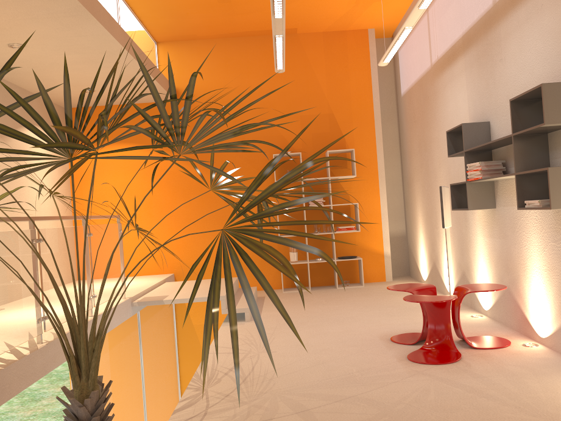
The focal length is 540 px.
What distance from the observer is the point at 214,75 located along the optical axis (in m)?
8.19

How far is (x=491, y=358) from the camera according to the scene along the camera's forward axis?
3.86 m

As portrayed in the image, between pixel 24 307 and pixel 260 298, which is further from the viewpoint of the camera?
pixel 260 298

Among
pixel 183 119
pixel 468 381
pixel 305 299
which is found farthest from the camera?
pixel 305 299

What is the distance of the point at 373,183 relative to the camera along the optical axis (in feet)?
26.8

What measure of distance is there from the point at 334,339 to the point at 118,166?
15.9ft

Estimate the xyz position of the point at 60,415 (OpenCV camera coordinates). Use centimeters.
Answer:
(-163, 152, 405)

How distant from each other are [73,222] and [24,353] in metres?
4.89

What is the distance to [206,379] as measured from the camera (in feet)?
12.8

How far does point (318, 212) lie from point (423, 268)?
1.75 meters

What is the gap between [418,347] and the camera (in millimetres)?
4306

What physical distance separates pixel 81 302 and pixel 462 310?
13.5 feet

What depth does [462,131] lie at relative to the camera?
17.4 feet

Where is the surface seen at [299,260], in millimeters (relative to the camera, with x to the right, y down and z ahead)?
(287, 755, 8171)

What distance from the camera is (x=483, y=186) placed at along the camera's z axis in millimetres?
4836

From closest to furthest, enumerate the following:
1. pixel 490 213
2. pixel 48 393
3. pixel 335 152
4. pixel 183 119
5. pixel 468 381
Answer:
pixel 183 119 → pixel 468 381 → pixel 48 393 → pixel 490 213 → pixel 335 152

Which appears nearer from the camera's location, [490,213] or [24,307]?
[24,307]

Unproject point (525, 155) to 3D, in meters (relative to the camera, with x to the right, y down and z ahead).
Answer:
(1.74, -0.39, 3.80)

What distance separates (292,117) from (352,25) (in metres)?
1.62

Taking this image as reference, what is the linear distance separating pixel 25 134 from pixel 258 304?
520 centimetres

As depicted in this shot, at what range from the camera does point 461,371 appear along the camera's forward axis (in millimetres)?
3628

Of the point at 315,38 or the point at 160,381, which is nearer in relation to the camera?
the point at 160,381

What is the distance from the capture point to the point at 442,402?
122 inches
